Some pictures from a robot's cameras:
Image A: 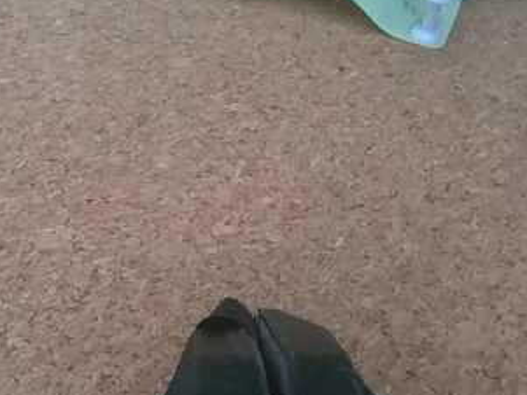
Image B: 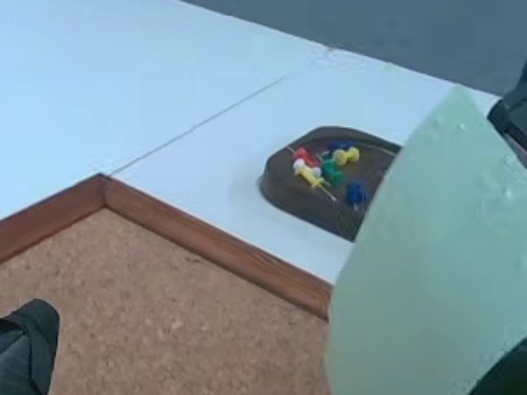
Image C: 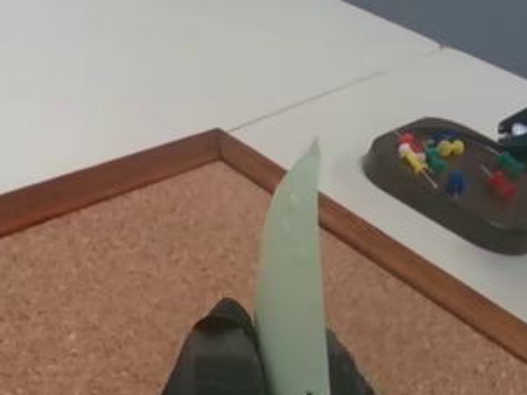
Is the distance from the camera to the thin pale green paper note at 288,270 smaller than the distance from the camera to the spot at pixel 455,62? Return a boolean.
True

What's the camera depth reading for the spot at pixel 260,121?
365 millimeters.

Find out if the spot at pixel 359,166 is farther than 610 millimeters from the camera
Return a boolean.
False

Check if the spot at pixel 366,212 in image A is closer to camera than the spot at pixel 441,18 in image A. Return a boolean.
True

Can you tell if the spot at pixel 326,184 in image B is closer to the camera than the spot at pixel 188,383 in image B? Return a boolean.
False

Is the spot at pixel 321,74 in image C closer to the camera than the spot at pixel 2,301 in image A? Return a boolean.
False

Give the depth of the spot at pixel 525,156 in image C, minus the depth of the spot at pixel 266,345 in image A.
222 millimeters.

